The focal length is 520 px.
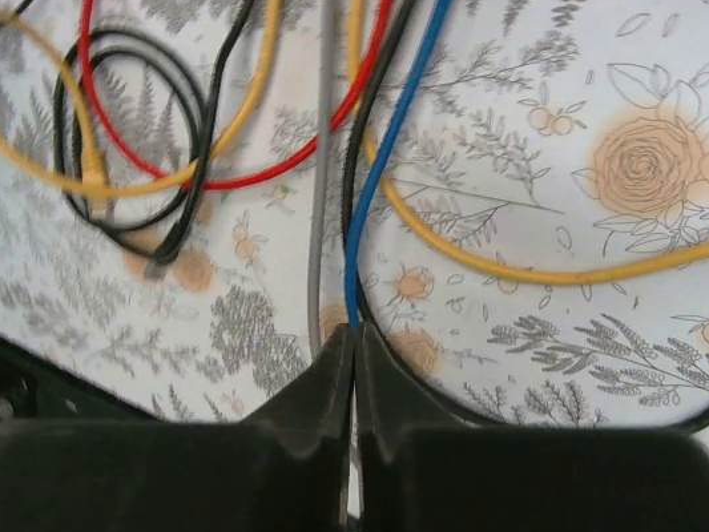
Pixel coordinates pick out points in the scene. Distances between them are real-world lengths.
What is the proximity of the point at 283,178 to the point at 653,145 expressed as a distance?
7.05 inches

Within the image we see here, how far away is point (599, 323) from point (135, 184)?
28.1 cm

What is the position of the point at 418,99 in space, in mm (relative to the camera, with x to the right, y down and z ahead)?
(31, -80, 250)

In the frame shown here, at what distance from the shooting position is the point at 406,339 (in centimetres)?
27.6

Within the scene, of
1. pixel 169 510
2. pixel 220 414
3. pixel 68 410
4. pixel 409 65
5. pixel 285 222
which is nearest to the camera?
pixel 169 510

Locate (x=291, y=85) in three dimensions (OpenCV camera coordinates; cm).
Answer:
(-3.3, -9.5, 27.6)

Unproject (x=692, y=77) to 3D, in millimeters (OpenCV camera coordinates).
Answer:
(134, -75, 205)

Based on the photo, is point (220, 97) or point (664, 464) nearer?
point (664, 464)

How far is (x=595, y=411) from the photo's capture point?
24.4 centimetres

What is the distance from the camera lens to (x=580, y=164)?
227 mm

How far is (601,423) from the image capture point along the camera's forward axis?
0.243m

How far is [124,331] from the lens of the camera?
363mm

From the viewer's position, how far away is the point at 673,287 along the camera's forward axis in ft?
0.725

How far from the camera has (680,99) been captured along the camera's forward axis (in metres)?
0.207

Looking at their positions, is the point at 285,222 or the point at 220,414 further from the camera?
the point at 220,414

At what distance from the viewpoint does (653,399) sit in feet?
0.762

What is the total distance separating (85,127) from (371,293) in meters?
0.212

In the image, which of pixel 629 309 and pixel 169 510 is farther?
pixel 629 309

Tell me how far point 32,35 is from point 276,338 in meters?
0.256

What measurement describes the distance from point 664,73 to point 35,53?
0.371 meters

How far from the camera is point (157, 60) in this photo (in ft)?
1.008

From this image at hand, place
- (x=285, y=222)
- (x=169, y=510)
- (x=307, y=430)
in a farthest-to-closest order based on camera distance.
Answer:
1. (x=285, y=222)
2. (x=307, y=430)
3. (x=169, y=510)

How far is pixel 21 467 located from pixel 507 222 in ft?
0.764
